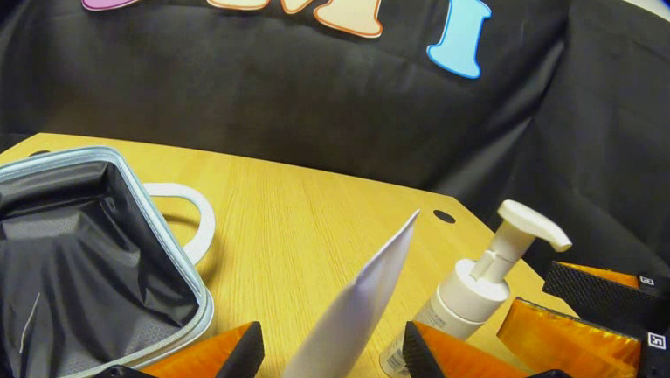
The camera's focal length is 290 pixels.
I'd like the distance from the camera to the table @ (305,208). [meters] 0.451 m or so.
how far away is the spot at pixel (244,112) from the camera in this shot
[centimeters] The camera is 52.0 cm from the spot at pixel (244,112).
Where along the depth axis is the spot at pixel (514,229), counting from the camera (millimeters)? I'd say 129 mm.
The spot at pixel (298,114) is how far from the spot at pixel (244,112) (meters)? It comes to 0.110 m.
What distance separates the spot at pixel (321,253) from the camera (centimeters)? Close to 34.9 cm.
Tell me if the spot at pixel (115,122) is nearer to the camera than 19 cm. no
